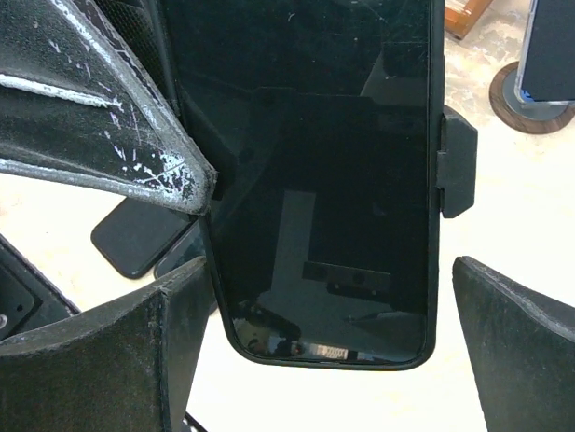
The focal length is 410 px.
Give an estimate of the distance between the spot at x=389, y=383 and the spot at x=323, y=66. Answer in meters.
0.321 metres
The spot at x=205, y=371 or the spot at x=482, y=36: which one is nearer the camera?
the spot at x=205, y=371
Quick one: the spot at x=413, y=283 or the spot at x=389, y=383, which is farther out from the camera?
the spot at x=389, y=383
